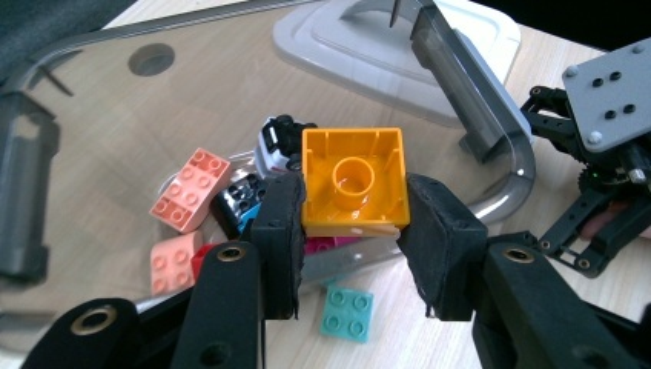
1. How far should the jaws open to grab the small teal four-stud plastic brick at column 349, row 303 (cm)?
3.1
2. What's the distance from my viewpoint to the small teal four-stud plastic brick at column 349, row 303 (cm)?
22.4
